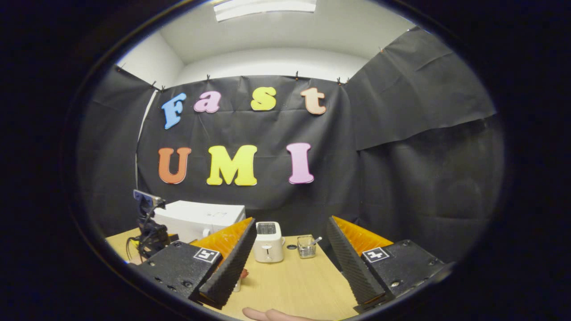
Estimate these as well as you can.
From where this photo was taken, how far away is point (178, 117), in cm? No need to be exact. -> 83 cm
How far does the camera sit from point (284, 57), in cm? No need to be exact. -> 116 cm
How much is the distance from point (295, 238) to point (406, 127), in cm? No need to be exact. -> 96 cm
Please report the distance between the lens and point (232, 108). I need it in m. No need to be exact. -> 0.97 m
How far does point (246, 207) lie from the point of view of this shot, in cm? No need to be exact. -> 88 cm
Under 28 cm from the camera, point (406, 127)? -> No
